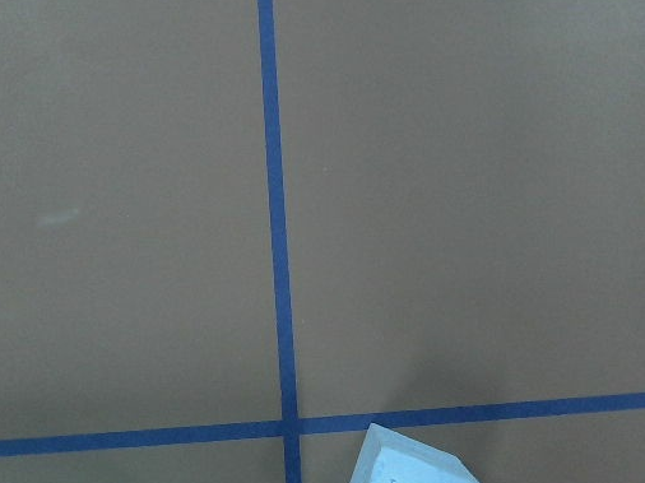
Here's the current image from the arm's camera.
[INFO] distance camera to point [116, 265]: 38.3 cm.
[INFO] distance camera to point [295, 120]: 39.2 cm.
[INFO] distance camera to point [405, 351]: 38.3 cm.
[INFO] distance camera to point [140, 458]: 37.4 cm.
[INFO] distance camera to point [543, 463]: 38.0 cm.
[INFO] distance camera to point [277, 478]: 37.6 cm.
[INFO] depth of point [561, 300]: 38.8 cm.
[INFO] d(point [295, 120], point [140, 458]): 23.8 cm.
